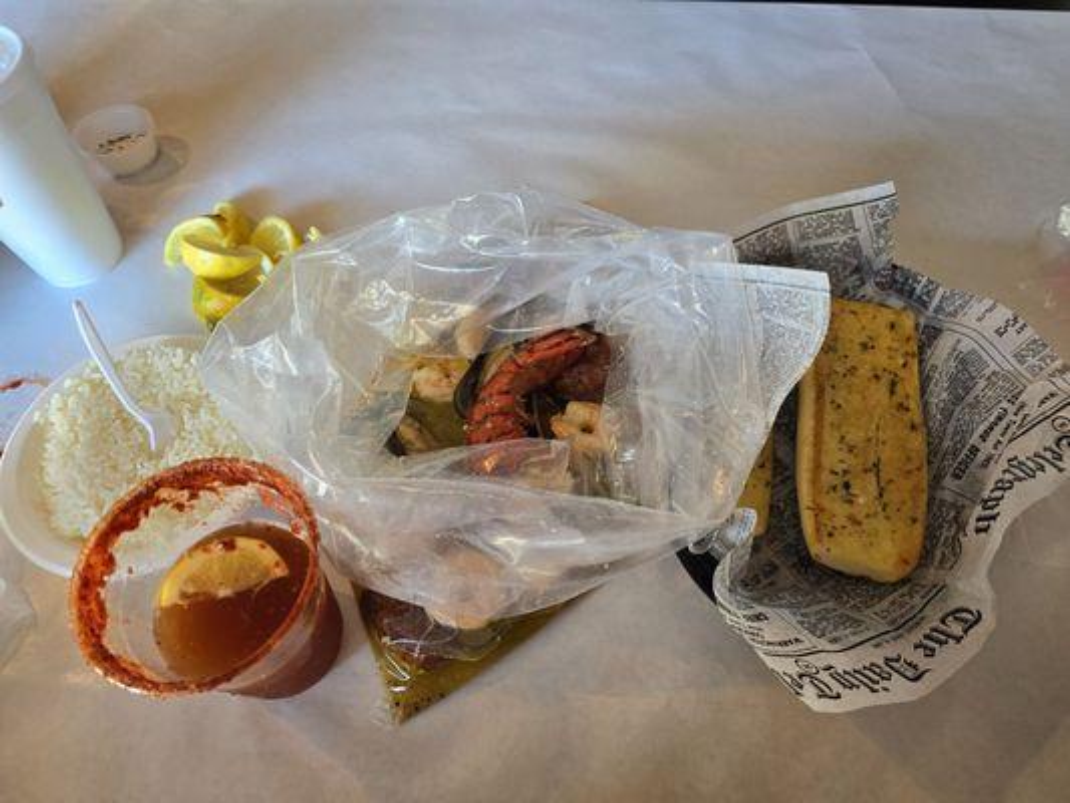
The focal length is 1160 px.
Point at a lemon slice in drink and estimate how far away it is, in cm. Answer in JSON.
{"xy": [219, 571], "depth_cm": 53.7}
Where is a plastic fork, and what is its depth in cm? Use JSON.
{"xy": [119, 390], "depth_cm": 59.6}
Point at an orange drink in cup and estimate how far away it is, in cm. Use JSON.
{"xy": [207, 585], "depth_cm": 53.3}
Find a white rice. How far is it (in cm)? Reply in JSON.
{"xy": [117, 440], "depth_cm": 61.0}
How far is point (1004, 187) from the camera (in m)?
0.73
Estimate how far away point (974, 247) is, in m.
0.71
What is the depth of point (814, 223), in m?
0.60
